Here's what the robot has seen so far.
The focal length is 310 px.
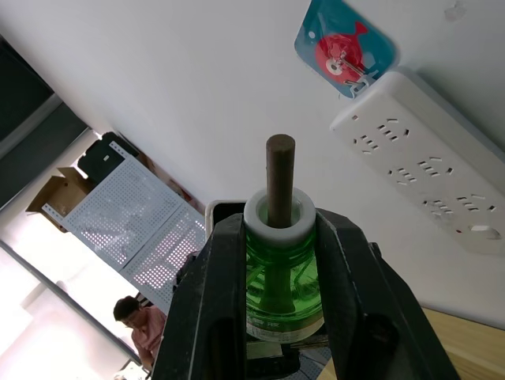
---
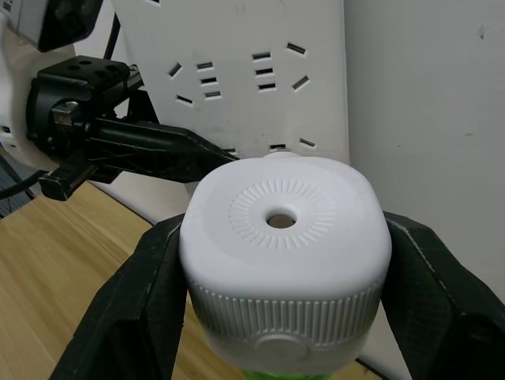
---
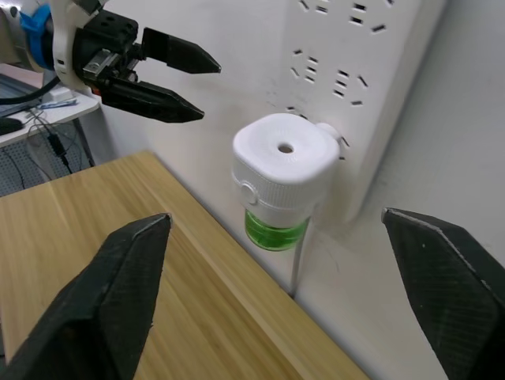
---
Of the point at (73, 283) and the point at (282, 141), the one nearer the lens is the point at (73, 283).
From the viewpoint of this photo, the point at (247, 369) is 13.2 in away.
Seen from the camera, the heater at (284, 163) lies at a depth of 6.5 in.
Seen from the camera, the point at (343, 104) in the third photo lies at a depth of 7.0 in.
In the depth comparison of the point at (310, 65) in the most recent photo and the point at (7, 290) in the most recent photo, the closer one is the point at (310, 65) in the most recent photo.
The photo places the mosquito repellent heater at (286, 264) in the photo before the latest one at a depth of 2.8 in.
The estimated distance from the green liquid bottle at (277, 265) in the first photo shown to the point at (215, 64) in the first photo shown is 13.7 in.
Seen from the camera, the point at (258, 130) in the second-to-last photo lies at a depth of 5.6 in.
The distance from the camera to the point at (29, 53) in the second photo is 5.5 in.
